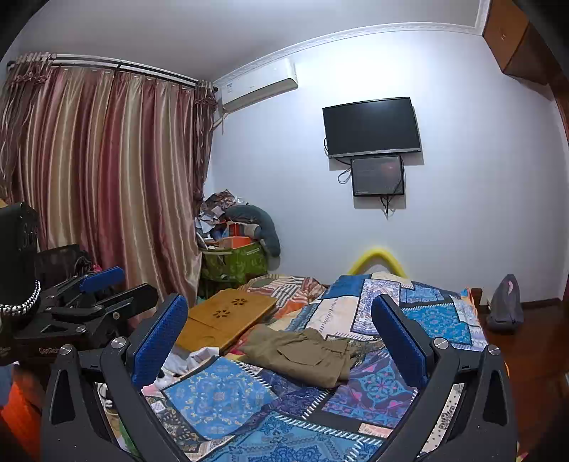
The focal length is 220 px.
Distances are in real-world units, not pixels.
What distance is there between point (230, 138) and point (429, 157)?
1918 millimetres

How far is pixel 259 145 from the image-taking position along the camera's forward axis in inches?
79.25

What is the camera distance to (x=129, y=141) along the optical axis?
4.765 feet

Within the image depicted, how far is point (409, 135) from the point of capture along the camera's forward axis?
49.72 inches

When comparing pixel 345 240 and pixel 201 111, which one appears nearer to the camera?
pixel 345 240

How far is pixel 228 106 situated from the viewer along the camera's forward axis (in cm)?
203.7

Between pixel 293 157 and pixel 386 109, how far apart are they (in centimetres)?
91.2

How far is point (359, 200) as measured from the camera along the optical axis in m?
1.63

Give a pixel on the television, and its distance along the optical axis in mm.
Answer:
(372, 126), 1394 mm

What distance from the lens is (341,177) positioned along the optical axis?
5.462ft

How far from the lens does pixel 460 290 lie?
127.5cm

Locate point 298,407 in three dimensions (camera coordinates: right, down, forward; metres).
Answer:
(0.041, 0.342, 0.338)

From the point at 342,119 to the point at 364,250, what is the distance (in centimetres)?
106.1

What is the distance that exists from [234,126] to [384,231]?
1811 millimetres

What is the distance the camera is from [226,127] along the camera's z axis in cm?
219.1

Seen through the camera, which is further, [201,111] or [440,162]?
[201,111]

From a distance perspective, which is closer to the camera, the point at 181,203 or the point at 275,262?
the point at 181,203

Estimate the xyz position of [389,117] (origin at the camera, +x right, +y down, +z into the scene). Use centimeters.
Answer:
(82.8, -88.0, 130.8)
